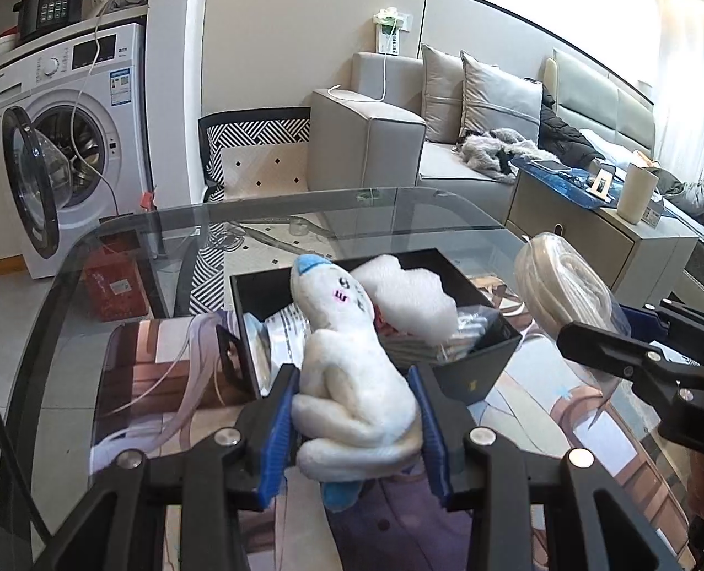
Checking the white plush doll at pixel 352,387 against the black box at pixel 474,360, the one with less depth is the white plush doll.
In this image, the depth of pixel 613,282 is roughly 614 millimeters.
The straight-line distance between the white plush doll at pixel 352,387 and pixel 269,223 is 454 millimeters.
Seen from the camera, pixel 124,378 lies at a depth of 230 millimeters.
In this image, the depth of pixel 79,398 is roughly 203 millimeters.
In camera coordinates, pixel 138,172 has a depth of 877 millimeters.
